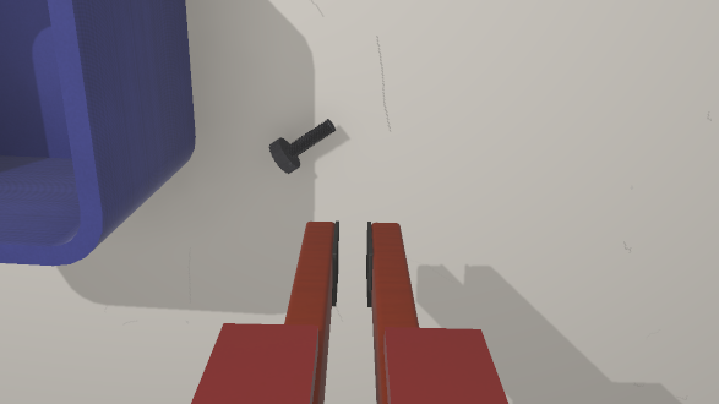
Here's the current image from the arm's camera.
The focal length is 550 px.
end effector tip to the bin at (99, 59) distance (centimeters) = 9.2
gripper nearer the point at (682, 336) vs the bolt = bolt
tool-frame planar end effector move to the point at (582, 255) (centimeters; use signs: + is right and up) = (+9.8, -2.9)
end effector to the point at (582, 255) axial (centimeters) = 5.4
